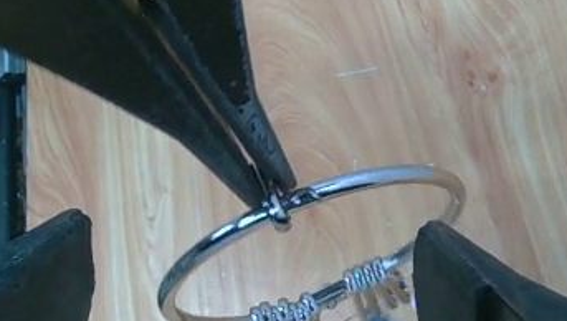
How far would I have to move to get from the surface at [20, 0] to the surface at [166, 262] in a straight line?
0.300 meters.
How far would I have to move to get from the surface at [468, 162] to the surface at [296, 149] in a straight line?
0.092 meters.
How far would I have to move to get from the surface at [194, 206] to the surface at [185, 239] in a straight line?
0.019 meters.
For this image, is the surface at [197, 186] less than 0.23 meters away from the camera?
No.
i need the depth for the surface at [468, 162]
0.358 meters.
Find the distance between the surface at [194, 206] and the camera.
0.394 meters.
